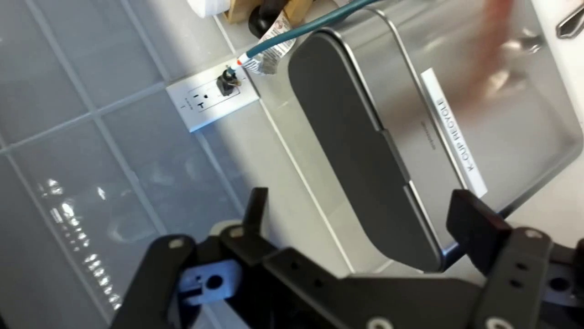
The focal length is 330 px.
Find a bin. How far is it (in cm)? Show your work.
Position in the image: (351, 151)
Endpoints: (334, 173), (554, 63)
Apparent size = sqrt((554 - 334)^2 + (173 - 63)^2) = 246 px
Physical size: about 24.7 cm
Distance = focal length * physical size / apparent size = 330 * 24.7 / 246 = 33.1 cm
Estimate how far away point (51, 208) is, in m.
0.416
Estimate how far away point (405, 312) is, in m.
0.083
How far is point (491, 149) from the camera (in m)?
0.301
